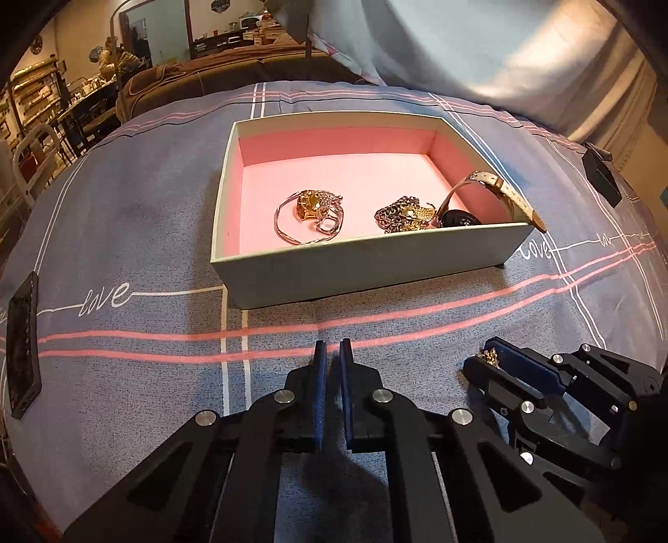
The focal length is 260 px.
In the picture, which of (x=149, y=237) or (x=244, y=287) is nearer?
(x=244, y=287)

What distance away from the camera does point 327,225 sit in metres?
0.180

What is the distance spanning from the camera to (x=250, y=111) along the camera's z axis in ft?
0.884

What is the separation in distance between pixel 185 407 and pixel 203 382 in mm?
19

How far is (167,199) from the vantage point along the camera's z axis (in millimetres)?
188

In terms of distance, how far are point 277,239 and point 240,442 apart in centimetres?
13.6

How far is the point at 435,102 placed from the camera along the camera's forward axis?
325 mm

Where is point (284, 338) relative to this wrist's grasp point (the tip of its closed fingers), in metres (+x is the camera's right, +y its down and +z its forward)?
(-0.027, -0.003, 0.006)

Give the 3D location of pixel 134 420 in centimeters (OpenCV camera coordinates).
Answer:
(-11.6, 8.1, 9.7)

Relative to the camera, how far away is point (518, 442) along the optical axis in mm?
71

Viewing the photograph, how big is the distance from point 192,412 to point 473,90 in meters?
0.647

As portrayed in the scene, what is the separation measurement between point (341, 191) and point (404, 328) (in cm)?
12.0

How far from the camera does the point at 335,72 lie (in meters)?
0.430

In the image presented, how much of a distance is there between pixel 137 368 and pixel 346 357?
0.126 metres

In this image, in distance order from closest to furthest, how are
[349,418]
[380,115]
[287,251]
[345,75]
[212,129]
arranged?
[349,418] → [287,251] → [380,115] → [212,129] → [345,75]

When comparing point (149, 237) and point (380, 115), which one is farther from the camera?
point (380, 115)

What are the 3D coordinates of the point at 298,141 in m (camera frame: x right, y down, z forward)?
(-0.032, -0.126, 0.205)

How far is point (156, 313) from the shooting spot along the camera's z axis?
13.6 cm

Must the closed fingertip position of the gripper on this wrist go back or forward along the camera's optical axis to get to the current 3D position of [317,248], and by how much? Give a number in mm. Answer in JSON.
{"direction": "back", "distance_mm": 20}

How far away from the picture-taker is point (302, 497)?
0.297 ft

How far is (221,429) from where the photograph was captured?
0.065 m

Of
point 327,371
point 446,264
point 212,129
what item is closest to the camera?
point 327,371

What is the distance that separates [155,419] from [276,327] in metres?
0.093

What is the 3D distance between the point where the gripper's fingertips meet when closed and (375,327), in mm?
28

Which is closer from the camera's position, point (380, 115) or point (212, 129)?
point (380, 115)

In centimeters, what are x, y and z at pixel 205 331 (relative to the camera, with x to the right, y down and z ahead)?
(-7.6, 3.0, 13.5)

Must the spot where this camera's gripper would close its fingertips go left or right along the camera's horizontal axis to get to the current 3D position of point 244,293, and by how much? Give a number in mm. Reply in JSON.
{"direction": "left", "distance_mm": 47}
